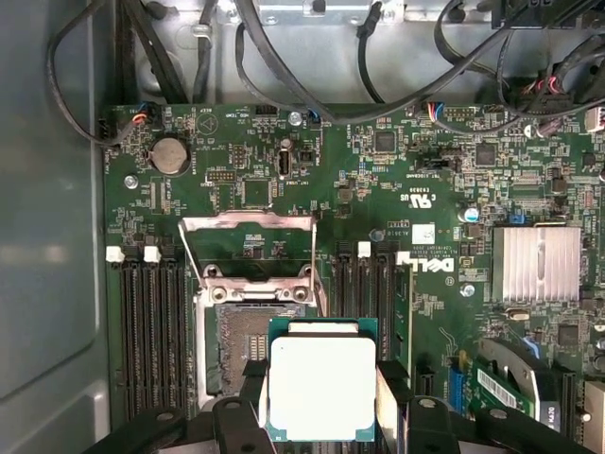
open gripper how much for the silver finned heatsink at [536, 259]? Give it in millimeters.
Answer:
47 mm
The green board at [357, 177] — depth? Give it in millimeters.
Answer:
219 mm
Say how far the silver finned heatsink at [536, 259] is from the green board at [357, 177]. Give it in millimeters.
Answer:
111 mm
